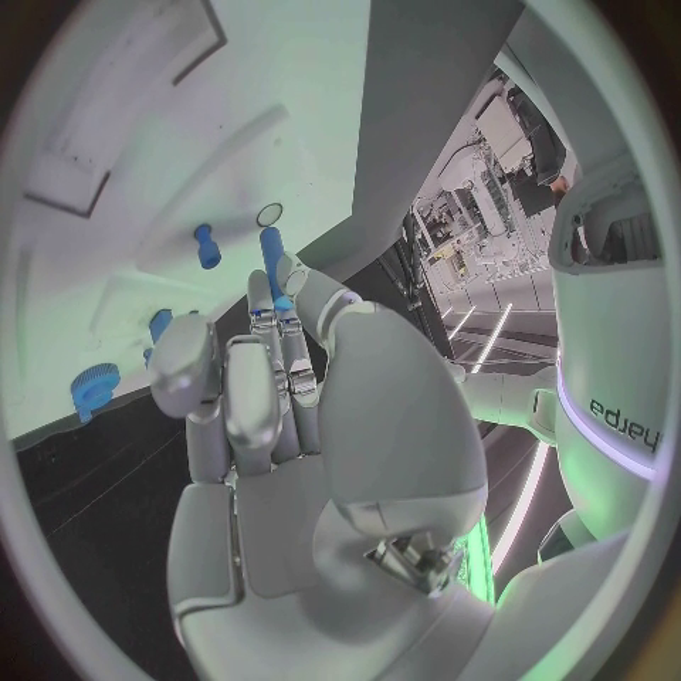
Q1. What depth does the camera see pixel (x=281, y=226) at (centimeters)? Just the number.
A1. 15.5

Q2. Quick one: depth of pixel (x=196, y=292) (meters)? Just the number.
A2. 0.146

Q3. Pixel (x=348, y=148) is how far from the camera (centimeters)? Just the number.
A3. 11.7

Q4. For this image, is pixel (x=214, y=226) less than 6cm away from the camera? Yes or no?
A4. no

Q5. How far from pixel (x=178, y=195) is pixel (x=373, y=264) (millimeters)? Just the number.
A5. 662

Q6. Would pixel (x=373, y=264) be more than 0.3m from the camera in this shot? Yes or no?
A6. yes

